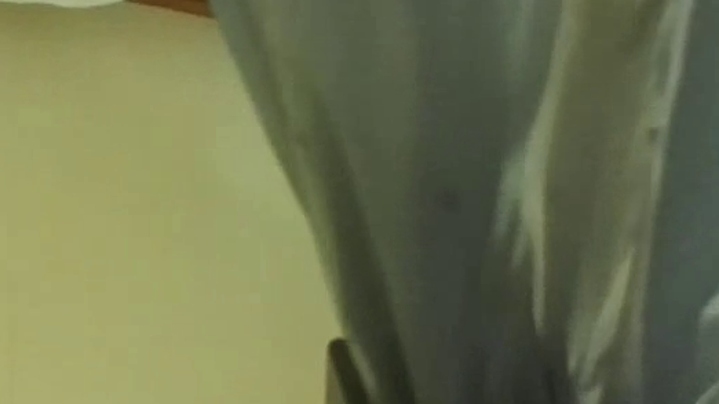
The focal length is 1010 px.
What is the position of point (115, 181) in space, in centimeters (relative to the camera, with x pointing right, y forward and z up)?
(-44.3, 179.6, 3.9)

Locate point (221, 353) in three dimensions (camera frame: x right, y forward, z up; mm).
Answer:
(-262, 1888, -287)

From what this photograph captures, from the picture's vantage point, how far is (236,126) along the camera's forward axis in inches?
78.41

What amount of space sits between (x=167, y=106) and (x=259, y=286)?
1.283ft

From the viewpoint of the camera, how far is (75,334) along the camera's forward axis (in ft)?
5.562

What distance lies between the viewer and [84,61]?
1787 millimetres

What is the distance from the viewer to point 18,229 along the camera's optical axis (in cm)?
165.8

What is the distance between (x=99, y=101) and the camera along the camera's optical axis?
1798 millimetres

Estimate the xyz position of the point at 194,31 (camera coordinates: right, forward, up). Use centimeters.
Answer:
(-32.1, 195.8, 33.1)

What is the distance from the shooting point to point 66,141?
1.743 m

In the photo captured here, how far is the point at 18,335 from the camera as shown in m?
1.629

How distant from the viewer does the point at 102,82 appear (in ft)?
5.930

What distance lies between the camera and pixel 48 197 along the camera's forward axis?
1.703 metres

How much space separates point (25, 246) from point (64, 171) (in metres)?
0.154
